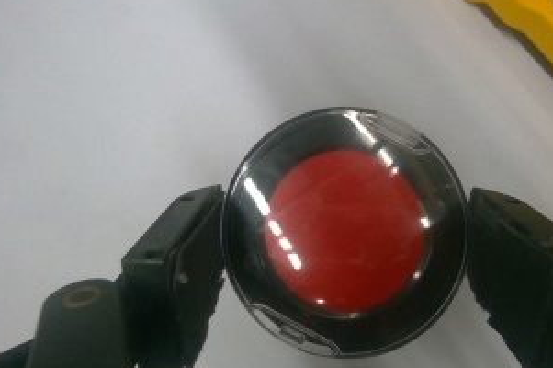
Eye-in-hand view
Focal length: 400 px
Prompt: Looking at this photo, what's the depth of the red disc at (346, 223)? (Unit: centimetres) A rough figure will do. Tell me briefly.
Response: The range from the camera to the red disc at (346, 223) is 8 cm.

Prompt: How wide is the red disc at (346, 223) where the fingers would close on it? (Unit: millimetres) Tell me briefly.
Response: A gripper closing on the red disc at (346, 223) needs an opening of about 33 mm.

